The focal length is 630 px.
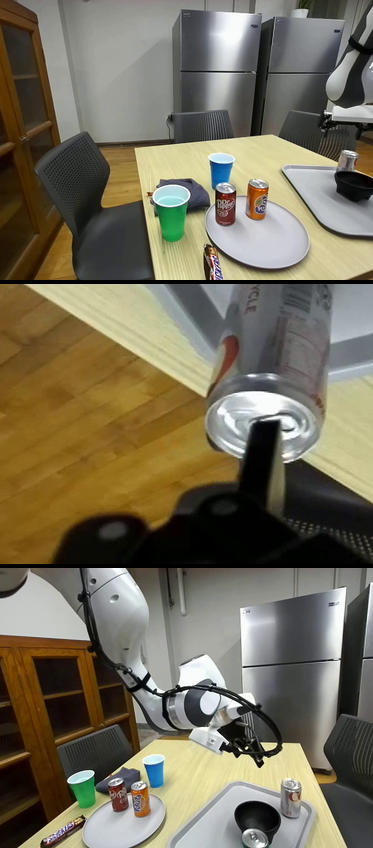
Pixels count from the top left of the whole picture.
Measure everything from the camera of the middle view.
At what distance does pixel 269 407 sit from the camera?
0.927 ft

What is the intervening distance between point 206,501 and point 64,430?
1.71 m

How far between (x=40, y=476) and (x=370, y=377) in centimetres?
168.7

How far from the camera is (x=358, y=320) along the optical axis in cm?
36.7

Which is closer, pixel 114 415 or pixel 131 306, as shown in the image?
pixel 131 306

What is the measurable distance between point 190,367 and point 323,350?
14.1 cm

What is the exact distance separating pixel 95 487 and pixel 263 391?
5.759 ft

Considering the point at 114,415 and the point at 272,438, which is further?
the point at 114,415

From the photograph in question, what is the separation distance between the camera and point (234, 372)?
286 mm

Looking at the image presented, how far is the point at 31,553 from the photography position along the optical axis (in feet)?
7.90

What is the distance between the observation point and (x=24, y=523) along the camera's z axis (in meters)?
2.25

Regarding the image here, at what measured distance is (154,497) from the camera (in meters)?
2.00

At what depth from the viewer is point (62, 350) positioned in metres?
1.54

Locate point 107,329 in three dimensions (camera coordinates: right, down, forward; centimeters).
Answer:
(-4.8, -6.0, 41.7)

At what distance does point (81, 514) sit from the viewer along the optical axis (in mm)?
2143

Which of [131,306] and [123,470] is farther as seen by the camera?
[123,470]

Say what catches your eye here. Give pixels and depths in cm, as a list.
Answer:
- silver can [284,316]: 30.1 cm

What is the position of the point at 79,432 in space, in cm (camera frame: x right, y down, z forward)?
(-27.1, 1.8, 179.0)
